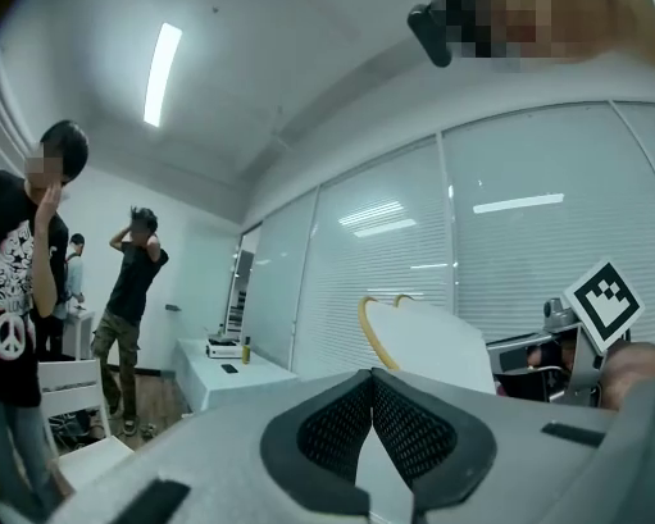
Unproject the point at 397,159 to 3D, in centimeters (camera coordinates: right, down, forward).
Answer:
(43.1, -67.3, 112.2)

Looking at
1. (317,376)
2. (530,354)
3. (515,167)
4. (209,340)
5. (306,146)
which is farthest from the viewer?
(306,146)

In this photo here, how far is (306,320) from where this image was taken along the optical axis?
129.8 centimetres

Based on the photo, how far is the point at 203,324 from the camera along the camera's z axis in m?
2.505

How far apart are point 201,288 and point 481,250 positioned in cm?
311.9

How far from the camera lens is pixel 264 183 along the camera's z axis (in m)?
2.904

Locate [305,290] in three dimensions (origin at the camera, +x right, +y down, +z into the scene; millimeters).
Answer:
(-159, 202, 1398)

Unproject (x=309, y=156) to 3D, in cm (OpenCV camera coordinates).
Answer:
(-22.3, -115.2, 203.2)

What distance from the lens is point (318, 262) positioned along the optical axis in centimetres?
138.1

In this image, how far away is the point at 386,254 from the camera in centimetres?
98.0

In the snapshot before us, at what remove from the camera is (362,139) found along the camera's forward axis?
1445 mm

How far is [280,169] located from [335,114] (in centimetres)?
102.6

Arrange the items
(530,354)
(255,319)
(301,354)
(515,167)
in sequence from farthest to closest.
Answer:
(255,319) > (301,354) > (515,167) > (530,354)

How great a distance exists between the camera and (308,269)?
1.446m

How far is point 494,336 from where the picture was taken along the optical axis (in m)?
0.516

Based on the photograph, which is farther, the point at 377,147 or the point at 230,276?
the point at 230,276

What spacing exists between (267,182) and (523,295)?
312.6 centimetres

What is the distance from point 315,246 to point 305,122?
1.833 meters

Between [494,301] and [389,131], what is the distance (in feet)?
4.375

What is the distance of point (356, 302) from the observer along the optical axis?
1.030 meters

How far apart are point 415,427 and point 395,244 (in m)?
0.967

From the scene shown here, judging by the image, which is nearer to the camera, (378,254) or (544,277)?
(544,277)
